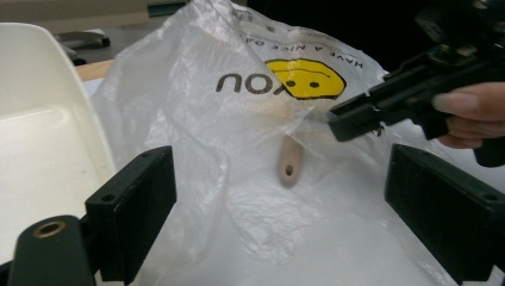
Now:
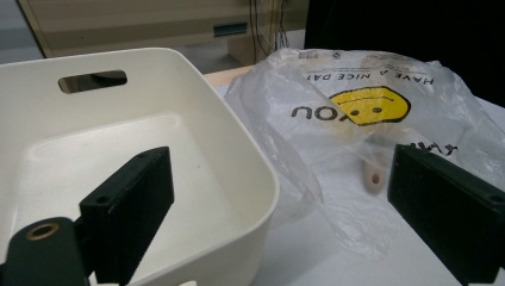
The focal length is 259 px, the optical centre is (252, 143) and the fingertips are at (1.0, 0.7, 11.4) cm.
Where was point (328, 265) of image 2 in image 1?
[227, 277]
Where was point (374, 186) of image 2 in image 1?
[288, 178]
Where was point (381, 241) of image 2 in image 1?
[289, 240]
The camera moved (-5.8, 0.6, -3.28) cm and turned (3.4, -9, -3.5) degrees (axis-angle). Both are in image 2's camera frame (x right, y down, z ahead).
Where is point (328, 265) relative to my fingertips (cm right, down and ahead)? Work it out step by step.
Same point in image 1: (227, 277)
Lens distortion: small
Without the rotation = (227, 277) rotated by (-3.4, 9, 3.5) degrees = (259, 296)
Shift in x = 259 - 328 = -69 px
Pixels from centre = 259 - 252 = 7 px
Depth = (focal length * move right - pixels from centre * move ahead) / shift = (259 * (-5.8) - 7 * (-3.28)) / (-69) = (-1502.2 - (-22.96)) / (-69) = -1479.24 / (-69) = 21.4 cm
Right of the camera = (x - centre x) * depth / focal length = (328 - 252) * 21.4 / 259 = 6.3 cm
Down from the camera = (y - centre y) * depth / focal length = (265 - 143) * 21.4 / 259 = 10.1 cm
From the fingertips = (right, down, depth) - fingertips = (6.3, 10.1, 21.4) - (1.0, 0.7, 11.4) = (5.3, 9.4, 10.0) cm
Would closing now pinch that exact spot? no
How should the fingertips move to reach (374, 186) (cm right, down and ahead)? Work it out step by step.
Same point in image 1: (288, 178)
Lens distortion: small
Without the rotation = (288, 178) rotated by (-3.4, 9, 3.5) degrees = (329, 199)
Shift in x = 329 - 374 = -45 px
Pixels from centre = 329 - 252 = 77 px
Depth = (focal length * move right - pixels from centre * move ahead) / shift = (259 * (-5.8) - 77 * (-3.28)) / (-45) = (-1502.2 - (-252.56)) / (-45) = -1249.64 / (-45) = 27.8 cm
Right of the camera = (x - centre x) * depth / focal length = (374 - 252) * 27.8 / 259 = 13.1 cm
Down from the camera = (y - centre y) * depth / focal length = (186 - 143) * 27.8 / 259 = 4.6 cm
From the fingertips = (right, down, depth) - fingertips = (13.1, 4.6, 27.8) - (1.0, 0.7, 11.4) = (12.1, 3.9, 16.4) cm
Would closing now pinch that exact spot? no
